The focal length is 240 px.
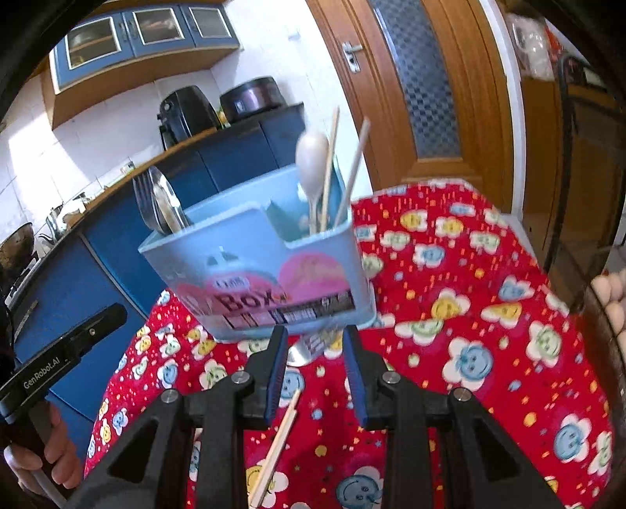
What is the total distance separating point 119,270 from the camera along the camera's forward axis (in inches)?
18.87

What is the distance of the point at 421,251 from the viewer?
259mm

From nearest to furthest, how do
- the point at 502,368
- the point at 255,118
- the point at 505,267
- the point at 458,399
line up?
the point at 458,399
the point at 502,368
the point at 505,267
the point at 255,118

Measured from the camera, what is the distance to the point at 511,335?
0.435 feet

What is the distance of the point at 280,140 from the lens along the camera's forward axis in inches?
40.55

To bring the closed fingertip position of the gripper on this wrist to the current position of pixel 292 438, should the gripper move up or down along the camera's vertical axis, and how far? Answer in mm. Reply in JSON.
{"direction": "down", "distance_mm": 87}

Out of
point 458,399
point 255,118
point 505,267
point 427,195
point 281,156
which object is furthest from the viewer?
point 281,156

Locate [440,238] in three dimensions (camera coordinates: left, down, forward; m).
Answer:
(-0.154, -0.041, 0.261)

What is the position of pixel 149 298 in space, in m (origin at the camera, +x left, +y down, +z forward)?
(0.467, 0.076, 0.562)

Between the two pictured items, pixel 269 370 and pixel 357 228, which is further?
pixel 357 228

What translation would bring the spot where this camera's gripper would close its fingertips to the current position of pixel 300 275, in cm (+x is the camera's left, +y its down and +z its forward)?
(1.1, -3.4, 4.5)

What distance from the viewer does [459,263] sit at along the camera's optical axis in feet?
0.727

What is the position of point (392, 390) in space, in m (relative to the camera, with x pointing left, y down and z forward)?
(-0.027, 0.041, 0.072)

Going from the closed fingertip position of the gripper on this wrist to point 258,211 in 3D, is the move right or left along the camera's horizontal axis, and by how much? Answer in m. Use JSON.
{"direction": "left", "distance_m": 0.035}

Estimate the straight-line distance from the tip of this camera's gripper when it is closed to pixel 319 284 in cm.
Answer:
5.8

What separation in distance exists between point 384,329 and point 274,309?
92 mm

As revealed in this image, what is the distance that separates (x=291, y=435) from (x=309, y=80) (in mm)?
1449

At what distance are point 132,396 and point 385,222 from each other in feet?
1.383

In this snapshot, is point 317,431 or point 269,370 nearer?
point 269,370

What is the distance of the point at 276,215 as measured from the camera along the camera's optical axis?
201 mm

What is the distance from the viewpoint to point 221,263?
169 millimetres

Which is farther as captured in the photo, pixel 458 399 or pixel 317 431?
pixel 317 431

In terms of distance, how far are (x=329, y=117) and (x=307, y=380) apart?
1352mm

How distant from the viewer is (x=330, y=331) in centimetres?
20.3

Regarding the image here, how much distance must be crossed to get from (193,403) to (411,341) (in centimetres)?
15.3

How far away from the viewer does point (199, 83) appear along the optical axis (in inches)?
40.67

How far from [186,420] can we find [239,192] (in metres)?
0.186
